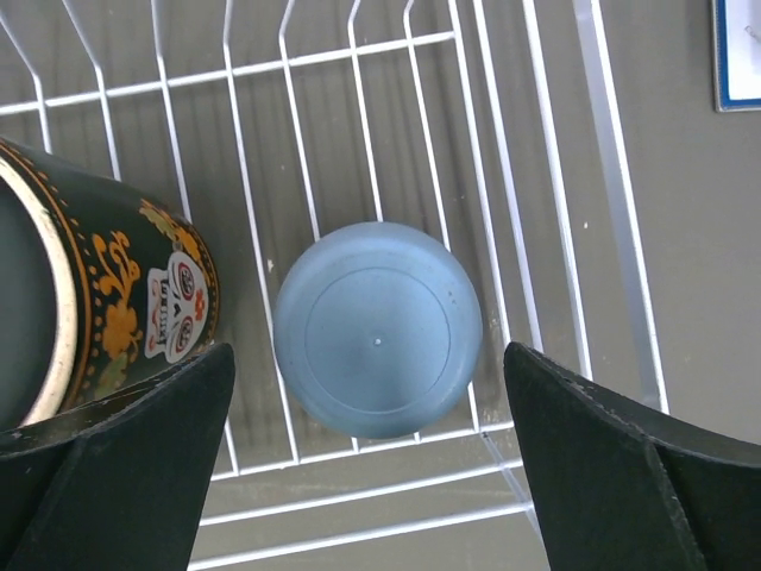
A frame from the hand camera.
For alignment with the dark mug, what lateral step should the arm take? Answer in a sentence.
With respect to the gripper tips, the lateral displacement of the dark mug is 68 mm to the left.
